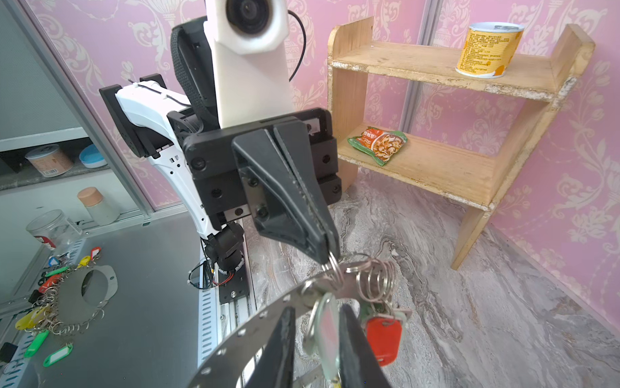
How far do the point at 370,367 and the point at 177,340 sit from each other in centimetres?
60.2

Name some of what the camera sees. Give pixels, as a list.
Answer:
- pale-tagged key [326,327]

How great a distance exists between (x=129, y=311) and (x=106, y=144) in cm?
41.6

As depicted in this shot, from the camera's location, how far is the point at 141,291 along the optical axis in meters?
0.598

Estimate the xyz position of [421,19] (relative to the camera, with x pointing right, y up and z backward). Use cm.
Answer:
(36.7, 53.8, -72.4)

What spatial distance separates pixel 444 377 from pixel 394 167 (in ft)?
1.355

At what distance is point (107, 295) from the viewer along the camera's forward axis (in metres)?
0.593

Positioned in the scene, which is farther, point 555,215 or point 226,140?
point 555,215

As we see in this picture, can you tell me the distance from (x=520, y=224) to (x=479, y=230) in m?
0.265

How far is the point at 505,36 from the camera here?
0.322 metres

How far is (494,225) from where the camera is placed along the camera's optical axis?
690mm

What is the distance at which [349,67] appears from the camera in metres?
0.465

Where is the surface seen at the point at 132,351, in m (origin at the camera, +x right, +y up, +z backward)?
(-0.379, -0.313, -0.504)

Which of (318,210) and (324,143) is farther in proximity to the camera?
(324,143)

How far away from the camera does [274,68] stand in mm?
139

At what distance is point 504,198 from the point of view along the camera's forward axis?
2.131 feet

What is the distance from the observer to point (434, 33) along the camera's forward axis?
0.735m
